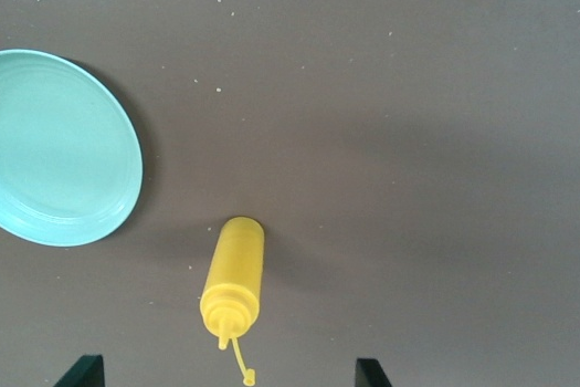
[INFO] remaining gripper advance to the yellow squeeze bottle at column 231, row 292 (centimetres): 17.1
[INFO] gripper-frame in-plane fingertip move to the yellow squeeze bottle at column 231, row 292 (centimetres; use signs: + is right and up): -1.2, -2.3
